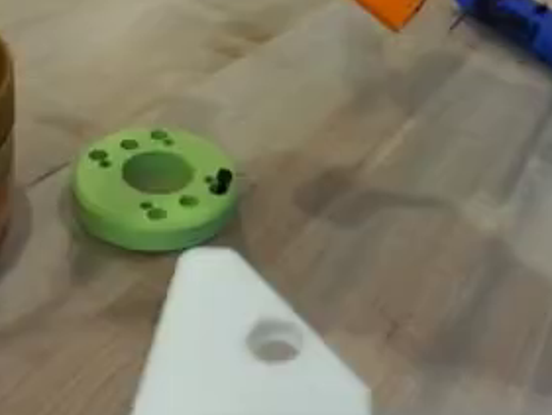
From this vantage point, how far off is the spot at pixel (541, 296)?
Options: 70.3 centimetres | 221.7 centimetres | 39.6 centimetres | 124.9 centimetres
39.6 centimetres
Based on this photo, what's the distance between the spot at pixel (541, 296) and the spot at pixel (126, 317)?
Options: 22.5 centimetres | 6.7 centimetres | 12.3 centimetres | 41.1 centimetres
22.5 centimetres
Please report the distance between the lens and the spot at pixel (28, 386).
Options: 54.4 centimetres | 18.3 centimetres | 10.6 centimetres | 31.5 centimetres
31.5 centimetres
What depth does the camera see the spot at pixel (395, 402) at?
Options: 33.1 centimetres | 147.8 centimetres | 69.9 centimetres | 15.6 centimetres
33.1 centimetres
